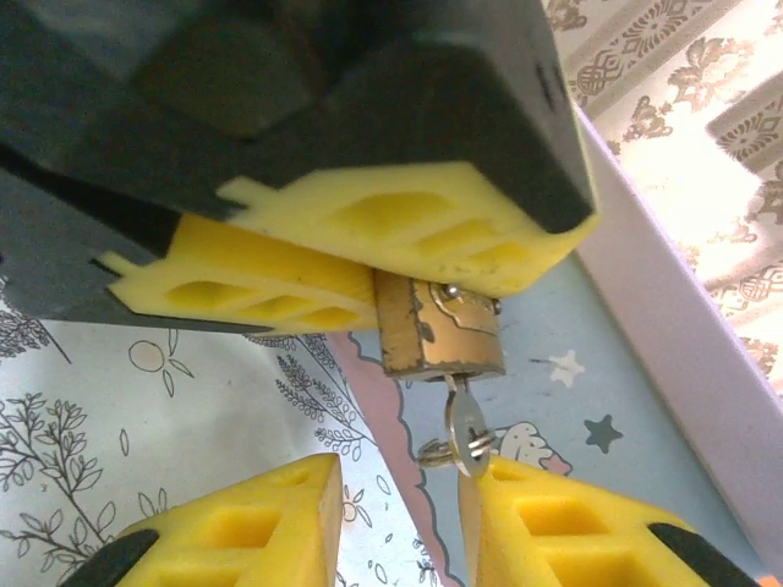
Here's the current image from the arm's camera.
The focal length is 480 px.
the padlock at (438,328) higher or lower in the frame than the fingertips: higher
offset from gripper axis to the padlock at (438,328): 5 mm right and 37 mm up
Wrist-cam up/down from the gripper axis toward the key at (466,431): up
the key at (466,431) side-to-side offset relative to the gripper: 10 mm right
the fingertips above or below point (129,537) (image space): above
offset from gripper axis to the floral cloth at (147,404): 59 mm left and 2 mm up
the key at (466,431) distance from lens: 77 mm
